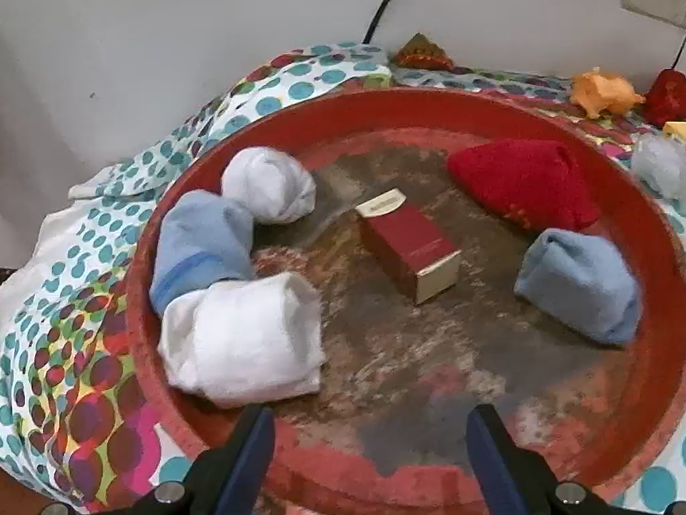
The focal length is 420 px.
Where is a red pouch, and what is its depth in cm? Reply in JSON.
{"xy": [525, 182], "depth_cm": 23.0}
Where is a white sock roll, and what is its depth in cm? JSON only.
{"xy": [248, 337], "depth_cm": 16.0}
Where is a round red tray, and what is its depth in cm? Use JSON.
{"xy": [674, 266], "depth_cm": 19.5}
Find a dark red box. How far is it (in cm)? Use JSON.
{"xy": [410, 246], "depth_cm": 21.2}
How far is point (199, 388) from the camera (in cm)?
16.8
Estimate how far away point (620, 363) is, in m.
0.20
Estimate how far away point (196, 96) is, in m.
0.49
